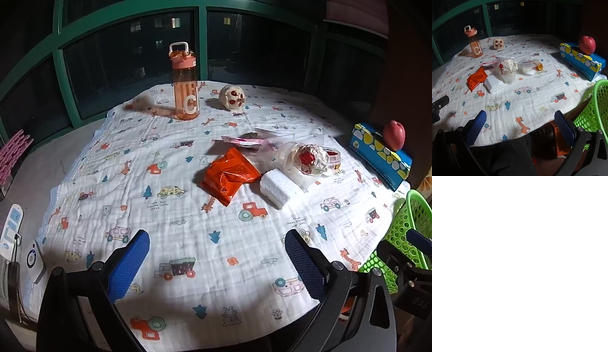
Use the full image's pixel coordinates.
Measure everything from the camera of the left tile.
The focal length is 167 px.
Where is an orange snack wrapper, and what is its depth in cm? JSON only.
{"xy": [229, 180], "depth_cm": 27.7}
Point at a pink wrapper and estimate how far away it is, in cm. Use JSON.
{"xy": [243, 141], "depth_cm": 31.4}
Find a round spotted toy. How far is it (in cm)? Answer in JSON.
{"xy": [232, 98], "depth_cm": 47.4}
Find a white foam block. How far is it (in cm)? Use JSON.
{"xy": [278, 188], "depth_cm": 25.3}
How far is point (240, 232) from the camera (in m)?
0.228
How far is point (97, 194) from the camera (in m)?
0.274
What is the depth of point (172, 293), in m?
0.167
